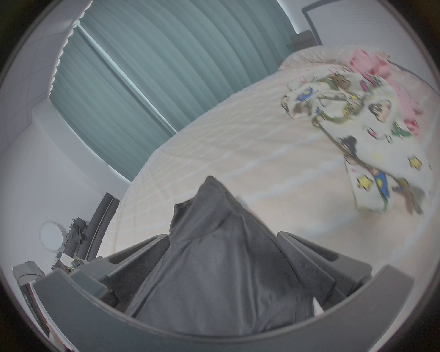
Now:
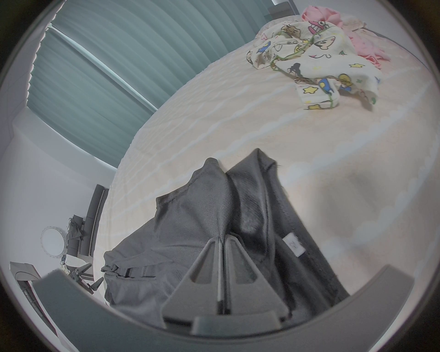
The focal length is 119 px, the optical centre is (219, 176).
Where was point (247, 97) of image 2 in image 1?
[287, 166]
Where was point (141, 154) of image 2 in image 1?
[155, 186]
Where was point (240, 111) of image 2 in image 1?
[279, 186]
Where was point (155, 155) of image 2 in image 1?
[171, 201]
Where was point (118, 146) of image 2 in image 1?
[133, 159]
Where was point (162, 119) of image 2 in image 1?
[180, 150]
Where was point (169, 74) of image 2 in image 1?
[191, 98]
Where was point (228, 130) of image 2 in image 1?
[264, 213]
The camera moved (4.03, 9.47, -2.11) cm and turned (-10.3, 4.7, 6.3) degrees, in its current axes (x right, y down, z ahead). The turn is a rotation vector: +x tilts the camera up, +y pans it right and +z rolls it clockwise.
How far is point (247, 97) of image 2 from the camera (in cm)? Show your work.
In image 1: (287, 166)
Lens distortion: too large to triangulate
Depth ≈ 21.0 cm
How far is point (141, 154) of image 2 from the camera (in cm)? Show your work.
In image 1: (155, 186)
Lens distortion: too large to triangulate
Depth ≈ 48.5 cm
